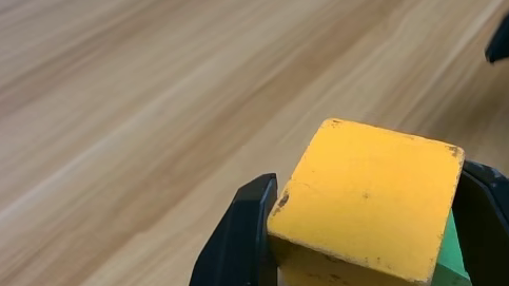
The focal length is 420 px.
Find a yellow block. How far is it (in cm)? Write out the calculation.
Location: (365, 217)
Edges: (281, 193), (442, 242)
Size in pixels = √((442 - 281)² + (242 - 193)²) = 168 px
Real size ≈ 3.9 cm
Distance from the camera = focal length × real size / size in pixels = 420 × 3.9 / 168 = 9.8 cm
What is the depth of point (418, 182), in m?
0.10
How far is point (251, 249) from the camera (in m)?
0.09
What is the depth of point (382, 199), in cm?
9.8
